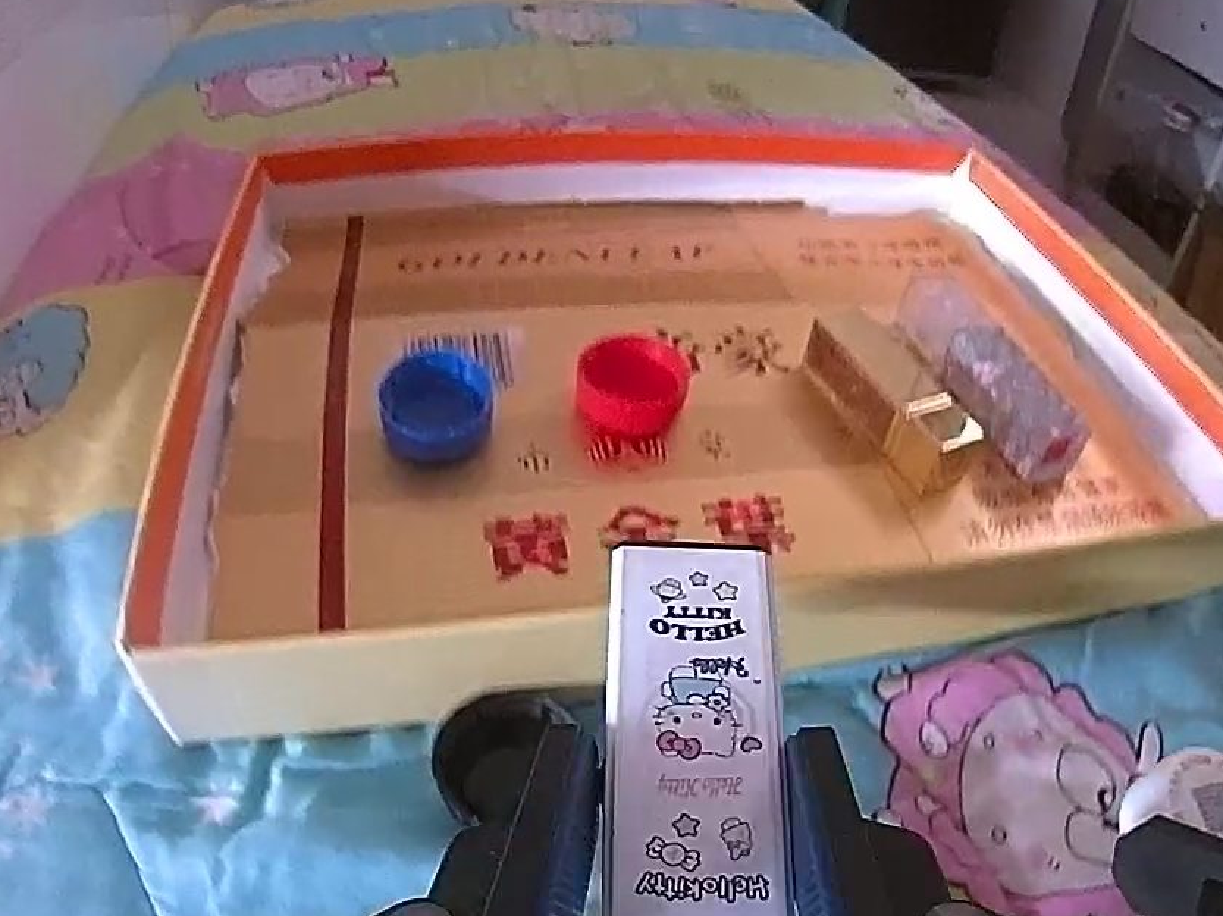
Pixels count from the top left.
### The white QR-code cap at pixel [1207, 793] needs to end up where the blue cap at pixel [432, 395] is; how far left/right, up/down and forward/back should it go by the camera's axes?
16.4 cm left, 8.3 cm up, 8.4 cm forward

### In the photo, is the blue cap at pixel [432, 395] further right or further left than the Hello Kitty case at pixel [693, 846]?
left

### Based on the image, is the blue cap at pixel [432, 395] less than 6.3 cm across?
yes

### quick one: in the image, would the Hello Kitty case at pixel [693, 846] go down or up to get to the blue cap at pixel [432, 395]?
up

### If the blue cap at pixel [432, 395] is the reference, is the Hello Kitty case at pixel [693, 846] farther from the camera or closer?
closer

